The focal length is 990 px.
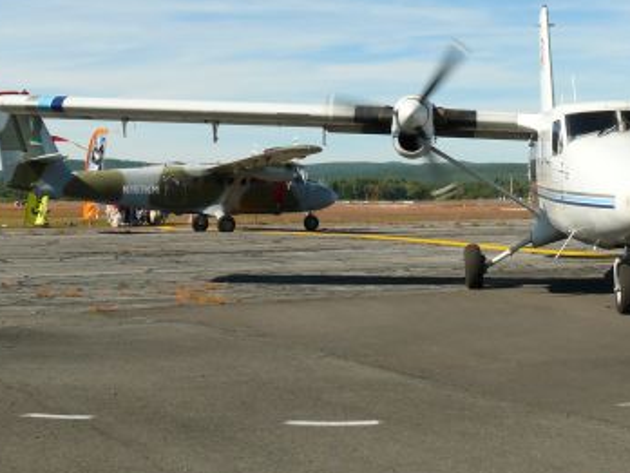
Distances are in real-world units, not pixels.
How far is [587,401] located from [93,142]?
1780 inches

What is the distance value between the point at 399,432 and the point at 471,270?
11.2m

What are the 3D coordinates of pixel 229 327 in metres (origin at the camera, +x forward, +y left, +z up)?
(13.83, 1.19, -1.25)

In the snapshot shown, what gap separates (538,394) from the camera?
362 inches

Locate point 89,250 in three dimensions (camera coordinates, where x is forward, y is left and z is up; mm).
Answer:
(29255, 6598, -411)

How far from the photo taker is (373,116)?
20394 millimetres

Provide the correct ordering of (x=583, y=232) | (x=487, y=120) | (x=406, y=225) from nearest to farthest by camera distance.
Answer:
(x=583, y=232)
(x=487, y=120)
(x=406, y=225)

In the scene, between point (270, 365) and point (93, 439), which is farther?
point (270, 365)

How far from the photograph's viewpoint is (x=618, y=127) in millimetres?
15572

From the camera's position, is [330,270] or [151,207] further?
[151,207]

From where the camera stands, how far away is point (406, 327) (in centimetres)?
1377

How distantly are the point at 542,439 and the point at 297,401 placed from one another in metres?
2.34

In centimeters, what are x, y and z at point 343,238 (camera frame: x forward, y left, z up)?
(3736, -107, -6)

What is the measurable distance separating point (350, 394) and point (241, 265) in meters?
15.8

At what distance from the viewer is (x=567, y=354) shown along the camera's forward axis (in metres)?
11.4

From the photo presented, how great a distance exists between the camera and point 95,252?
1123 inches

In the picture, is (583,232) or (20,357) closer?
(20,357)

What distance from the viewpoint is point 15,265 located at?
79.6 feet

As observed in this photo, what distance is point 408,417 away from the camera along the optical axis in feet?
26.8

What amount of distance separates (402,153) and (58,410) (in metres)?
11.7

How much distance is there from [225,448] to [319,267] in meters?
17.0

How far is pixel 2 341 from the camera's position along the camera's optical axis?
40.9 ft

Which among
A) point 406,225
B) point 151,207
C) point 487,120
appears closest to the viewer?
point 487,120
